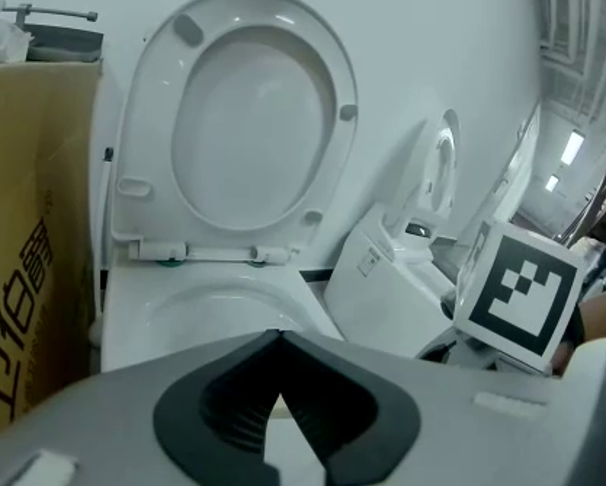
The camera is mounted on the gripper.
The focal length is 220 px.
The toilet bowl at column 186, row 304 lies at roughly 14 in from the camera.
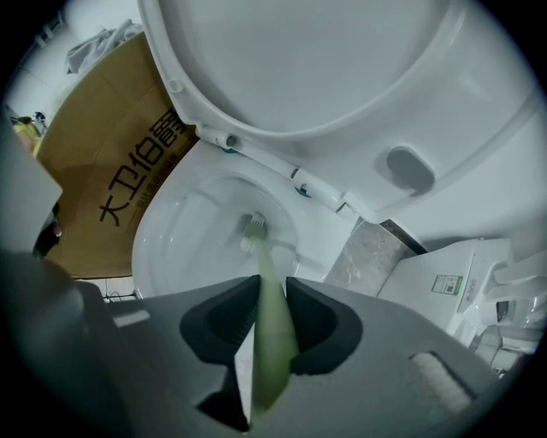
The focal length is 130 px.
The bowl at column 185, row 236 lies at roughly 12 in from the camera.
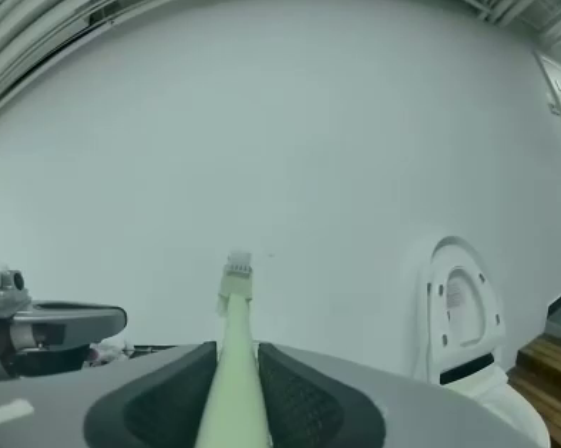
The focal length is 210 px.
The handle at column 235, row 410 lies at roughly 3 in from the camera.
